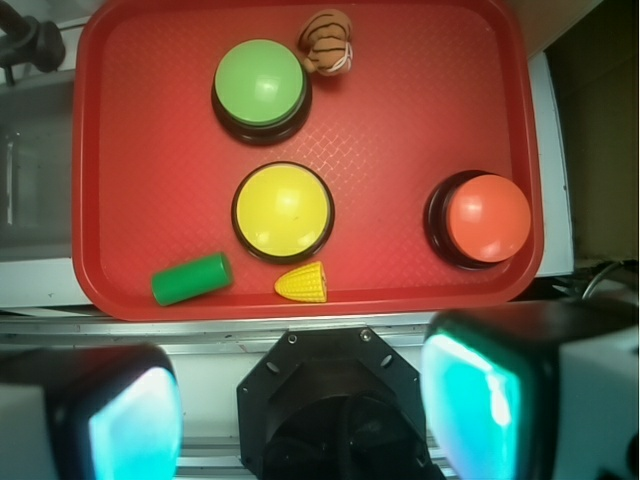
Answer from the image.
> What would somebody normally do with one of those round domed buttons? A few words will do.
Press it to trigger something
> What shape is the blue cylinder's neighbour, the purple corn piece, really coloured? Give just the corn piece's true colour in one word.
Yellow
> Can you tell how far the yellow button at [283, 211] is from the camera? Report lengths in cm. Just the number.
26.4
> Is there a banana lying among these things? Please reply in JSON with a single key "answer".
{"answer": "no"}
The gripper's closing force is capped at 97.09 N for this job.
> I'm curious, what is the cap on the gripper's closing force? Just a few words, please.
97.09 N
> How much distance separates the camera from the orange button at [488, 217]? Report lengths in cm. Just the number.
26.5
